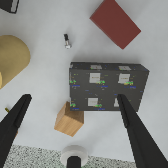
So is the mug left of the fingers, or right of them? left
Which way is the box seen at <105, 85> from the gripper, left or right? right
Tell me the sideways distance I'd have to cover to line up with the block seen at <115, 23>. 59 mm to the right
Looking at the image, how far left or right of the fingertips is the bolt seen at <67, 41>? 21 mm to the left
